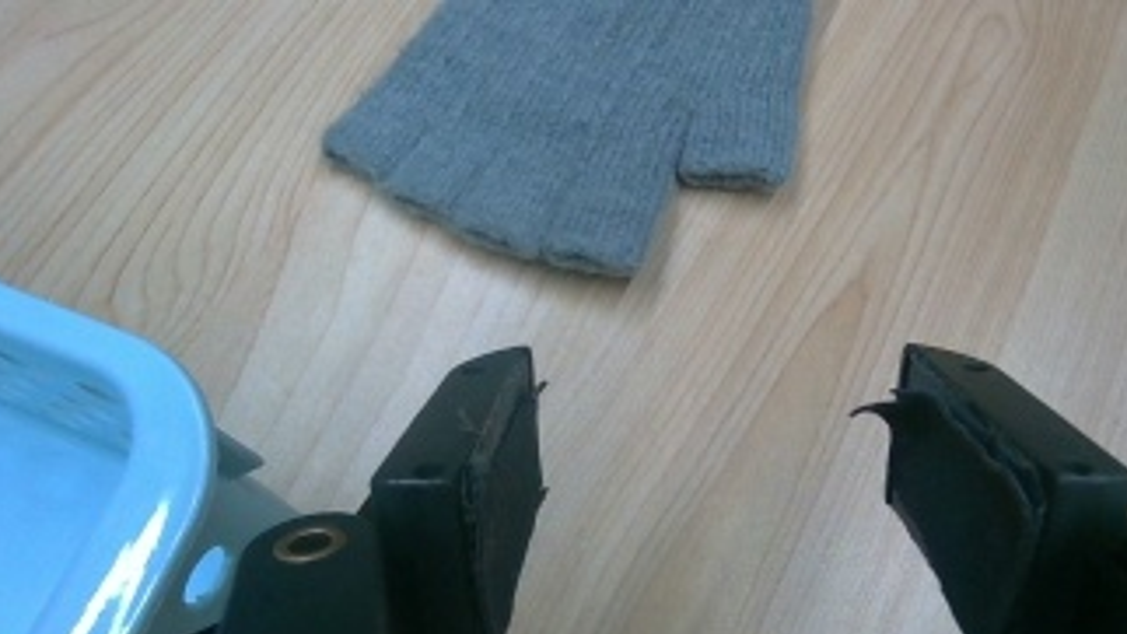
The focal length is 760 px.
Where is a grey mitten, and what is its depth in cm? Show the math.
Pixel: (537, 113)
Edge pixels: (327, 138), (792, 138)
Size in the image = 792 - 327 = 465 px
True size ≈ 12.2 cm
Distance from the camera = focal length × true size / size in the image = 760 × 12.2 / 465 = 19.9 cm
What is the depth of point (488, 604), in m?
0.08
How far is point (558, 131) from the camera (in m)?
0.20
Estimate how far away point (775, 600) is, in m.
0.17
